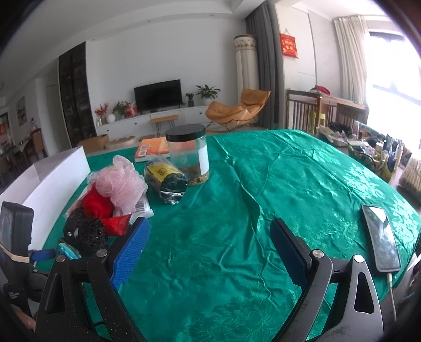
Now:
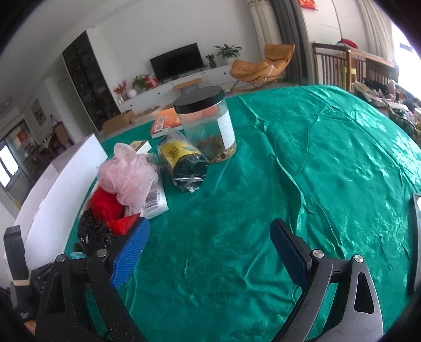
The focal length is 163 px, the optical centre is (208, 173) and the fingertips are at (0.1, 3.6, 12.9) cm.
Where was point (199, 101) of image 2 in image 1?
[187, 135]
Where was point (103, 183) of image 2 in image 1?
[99, 186]
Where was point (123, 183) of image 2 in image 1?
[121, 187]
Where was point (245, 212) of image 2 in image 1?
[216, 219]
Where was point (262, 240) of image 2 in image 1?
[231, 237]
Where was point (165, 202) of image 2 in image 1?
[150, 210]
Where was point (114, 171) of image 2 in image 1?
[115, 176]
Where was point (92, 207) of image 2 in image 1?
[84, 206]
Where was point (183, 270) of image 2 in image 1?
[167, 261]
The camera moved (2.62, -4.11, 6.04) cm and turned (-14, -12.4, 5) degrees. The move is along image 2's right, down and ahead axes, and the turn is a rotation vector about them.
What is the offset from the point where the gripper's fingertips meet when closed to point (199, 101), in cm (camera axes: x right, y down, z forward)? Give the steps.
Same point in image 1: (187, 135)
Lens distortion: small
Without the rotation = (187, 135) rotated by (14, 12.4, -5) degrees = (217, 91)
Parallax in x = 217 - 199 = 18 px
Pixels from centre = 217 - 208 = 9 px
Depth = (focal length * move right - pixels from centre * move ahead) / parallax = (163 * 2.62 - 9 * 6.04) / 18 = (427.06 - 54.36) / 18 = 372.7 / 18 = 20.7 cm
Right of the camera ≈ -1.2 cm
Down from the camera ≈ -9.9 cm
Offset = (right, down, depth) - fingertips = (-1.2, -9.9, 20.7) - (0.1, 3.6, 12.9) = (-1.3, -13.5, 7.8) cm
If I closed now, would that point be between the fingertips? no
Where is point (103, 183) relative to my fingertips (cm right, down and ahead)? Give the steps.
Same point in image 1: (99, 186)
Lens distortion: large, but it mostly cancels out here
Without the rotation = (99, 186) rotated by (14, 12.4, -5) degrees = (144, 154)
Parallax in x = 144 - 103 = 41 px
Pixels from centre = 144 - 208 = -64 px
Depth = (focal length * move right - pixels from centre * move ahead) / parallax = (163 * 2.62 - (-64) * 6.04) / 41 = (427.06 - (-386.56)) / 41 = 813.62 / 41 = 19.8 cm
Right of the camera ≈ -15.1 cm
Down from the camera ≈ 1.4 cm
Offset = (right, down, depth) - fingertips = (-15.1, 1.4, 19.8) - (0.1, 3.6, 12.9) = (-15.2, -2.2, 6.9) cm
If I closed now, would that point be between the fingertips? no
